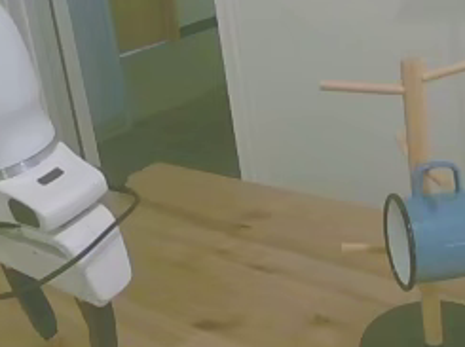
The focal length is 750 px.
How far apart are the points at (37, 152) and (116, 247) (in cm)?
10.1
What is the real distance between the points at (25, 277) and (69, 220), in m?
0.160
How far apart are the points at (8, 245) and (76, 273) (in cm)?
9.6
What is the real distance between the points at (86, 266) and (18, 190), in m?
0.080
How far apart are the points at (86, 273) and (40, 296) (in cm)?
16.2
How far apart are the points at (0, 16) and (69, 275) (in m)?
0.219
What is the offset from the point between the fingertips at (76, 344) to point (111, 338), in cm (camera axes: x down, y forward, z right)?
-1.8, -3.6, 4.0
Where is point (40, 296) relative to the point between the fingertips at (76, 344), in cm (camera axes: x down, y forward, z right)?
-4.2, 1.0, -3.7
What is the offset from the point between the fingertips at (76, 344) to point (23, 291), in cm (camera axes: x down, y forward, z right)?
-5.2, -0.5, -4.9
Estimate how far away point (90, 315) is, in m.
0.644
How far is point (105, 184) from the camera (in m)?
0.609
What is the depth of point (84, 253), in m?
0.585
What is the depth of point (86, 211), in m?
0.602
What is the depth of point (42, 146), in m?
0.609
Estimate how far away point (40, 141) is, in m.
0.608
